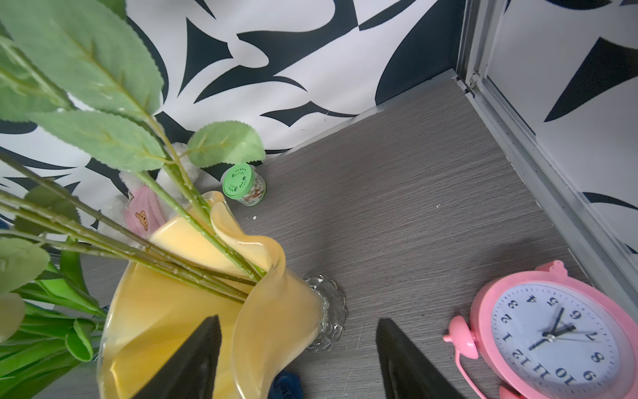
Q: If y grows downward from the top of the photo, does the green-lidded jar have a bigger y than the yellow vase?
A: no
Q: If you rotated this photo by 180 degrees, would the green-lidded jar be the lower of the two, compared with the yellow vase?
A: yes
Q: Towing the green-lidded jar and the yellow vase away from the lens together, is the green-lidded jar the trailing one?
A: no
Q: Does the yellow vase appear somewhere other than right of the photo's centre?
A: yes
